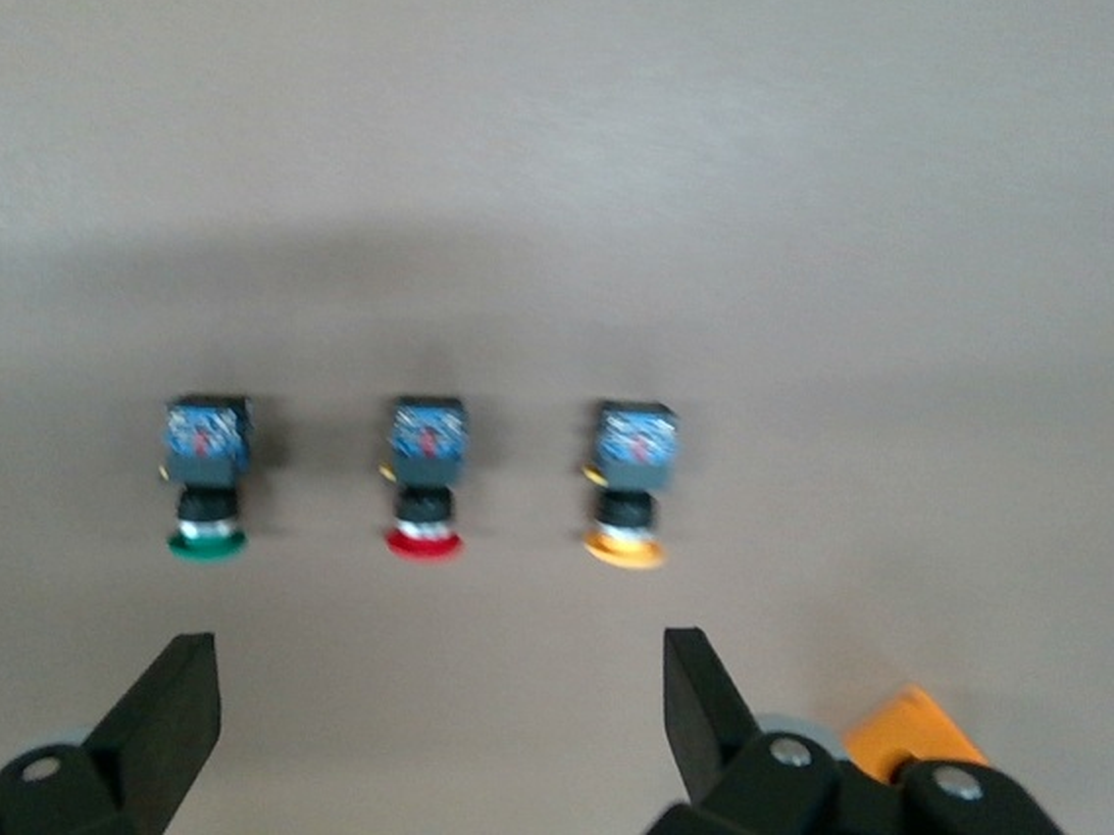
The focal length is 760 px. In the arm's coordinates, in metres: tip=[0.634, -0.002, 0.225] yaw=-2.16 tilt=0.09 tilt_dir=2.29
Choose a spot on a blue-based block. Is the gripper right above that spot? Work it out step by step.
Blue-based block: at (432, 424)
Going straight down, the gripper lands at: (474, 397)
Error right in the picture ≈ -0.020 m
Error up in the picture ≈ -0.006 m
Picture right, in the arm's axes = (cos(yaw), sin(yaw)) = (cos(-2.16), sin(-2.16)) = (-0.556, -0.831)
Picture up, in the arm's axes = (-sin(yaw), cos(yaw)) = (0.831, -0.556)
Move = error right × picture right + error up × picture up = -0.020 × (-0.556, -0.831) + (-0.006) × (0.831, -0.556) = (0.006, 0.020) m
Target = tip + move = (0.634, -0.002) + (0.006, 0.020) = (0.640, 0.018) m
Length of the move = √(0.006² + 0.020²) = 0.021 m
Lined up (within 0.02 m)? 0.021 ≥ 0.02, so no
